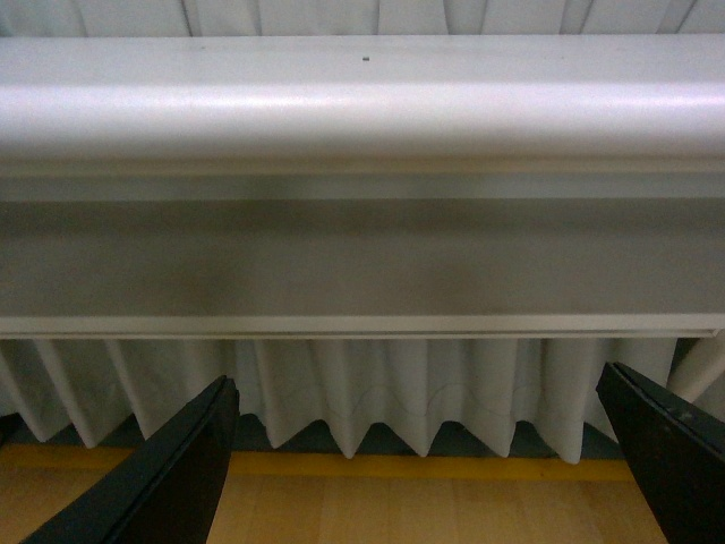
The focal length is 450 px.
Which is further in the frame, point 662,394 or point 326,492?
point 326,492

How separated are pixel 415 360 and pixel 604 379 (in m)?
0.666

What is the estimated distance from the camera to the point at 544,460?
0.840 meters

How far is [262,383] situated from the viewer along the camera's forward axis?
30.80 inches

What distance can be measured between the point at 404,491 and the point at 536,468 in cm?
24.9

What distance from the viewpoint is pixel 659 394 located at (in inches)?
3.30

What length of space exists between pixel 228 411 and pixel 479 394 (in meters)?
0.770

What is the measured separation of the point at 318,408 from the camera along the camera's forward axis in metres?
0.846

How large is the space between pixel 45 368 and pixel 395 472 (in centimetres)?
64.2

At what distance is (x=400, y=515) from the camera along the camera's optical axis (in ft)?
2.555

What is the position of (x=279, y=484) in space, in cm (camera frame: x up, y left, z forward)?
(-37.4, 15.1, 81.1)

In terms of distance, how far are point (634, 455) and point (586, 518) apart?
84.9 centimetres

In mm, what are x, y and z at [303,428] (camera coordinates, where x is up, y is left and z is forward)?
(-298, 118, 884)

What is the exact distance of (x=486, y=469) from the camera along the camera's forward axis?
83.1 cm

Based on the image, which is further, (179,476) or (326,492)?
(326,492)

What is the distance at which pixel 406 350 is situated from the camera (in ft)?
2.478

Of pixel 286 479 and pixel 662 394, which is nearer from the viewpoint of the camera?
pixel 662 394

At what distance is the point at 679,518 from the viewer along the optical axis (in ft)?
0.254

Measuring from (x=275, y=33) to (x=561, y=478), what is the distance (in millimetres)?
847

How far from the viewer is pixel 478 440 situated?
0.868 metres

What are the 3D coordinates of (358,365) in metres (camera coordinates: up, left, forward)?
(-0.153, 0.008, 0.783)
